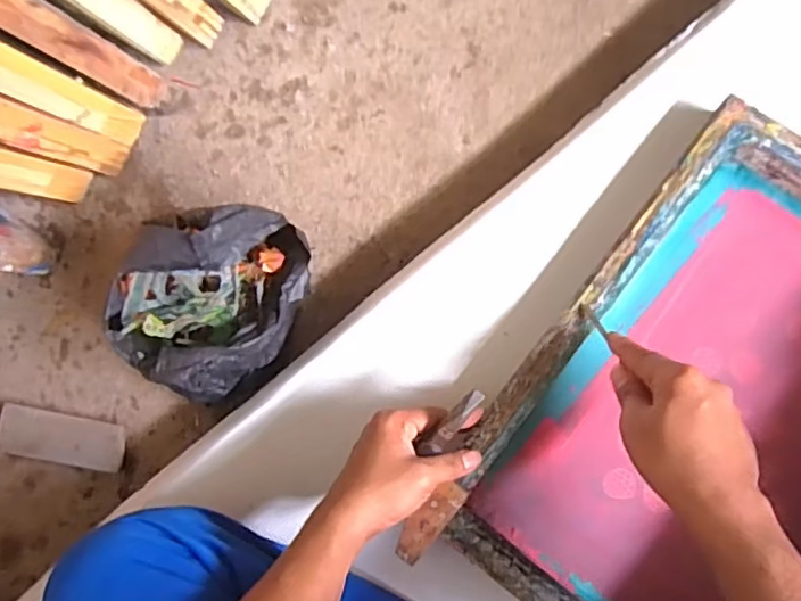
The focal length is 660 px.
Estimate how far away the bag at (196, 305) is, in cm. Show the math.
Edges: (109, 290), (309, 290)
Physical size ≈ 18.9 cm
Apparent size = 309 − 109 = 200 px
Distance = focal length × physical size / apparent size = 660 × 18.9 / 200 = 62.4 cm
